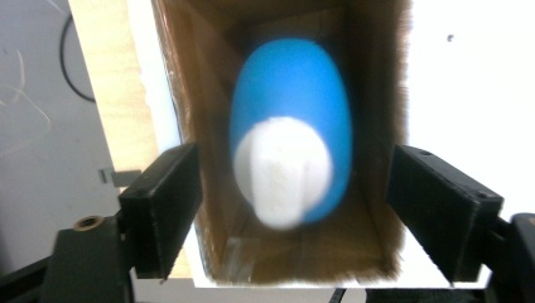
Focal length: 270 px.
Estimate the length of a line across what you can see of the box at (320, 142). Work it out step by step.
Physical size ≈ 9.0 cm
Endpoints: (196, 142), (403, 142)
Size in pixels = 403 - 196 = 207 px
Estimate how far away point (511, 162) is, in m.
0.26
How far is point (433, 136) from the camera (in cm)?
26.2
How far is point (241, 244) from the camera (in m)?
0.17
